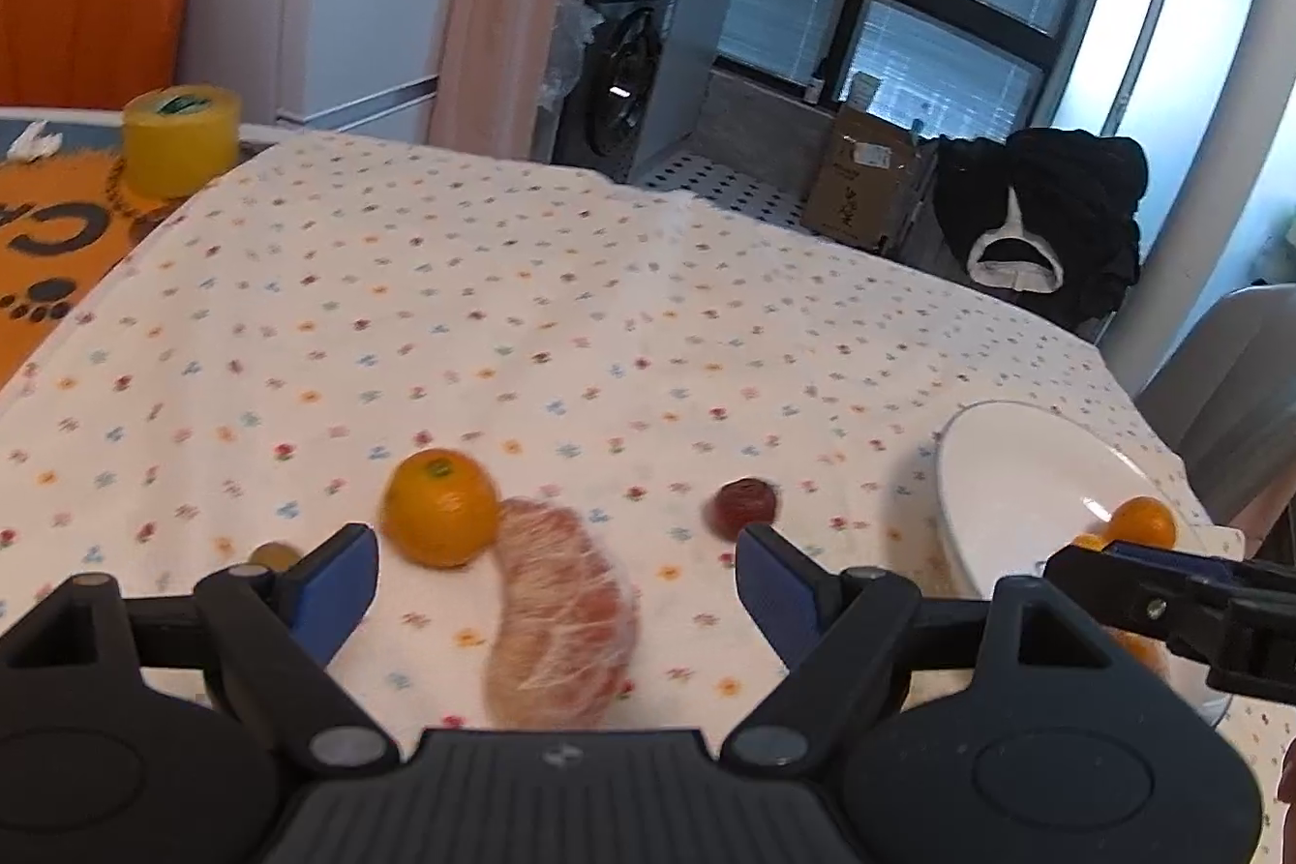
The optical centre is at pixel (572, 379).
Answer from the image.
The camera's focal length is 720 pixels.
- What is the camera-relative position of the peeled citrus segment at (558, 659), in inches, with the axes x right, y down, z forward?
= 0.0, 3.4, 8.0
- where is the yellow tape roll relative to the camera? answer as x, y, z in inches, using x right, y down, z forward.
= -9.1, -5.7, 14.9
